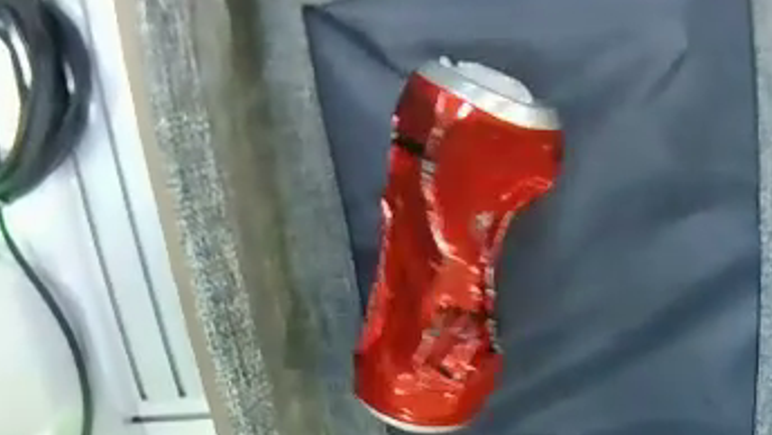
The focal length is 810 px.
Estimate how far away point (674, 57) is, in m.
0.272
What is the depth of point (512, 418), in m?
0.342
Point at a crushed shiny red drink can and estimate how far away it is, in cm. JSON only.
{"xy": [476, 149], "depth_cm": 25.9}
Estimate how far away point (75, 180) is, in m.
0.477
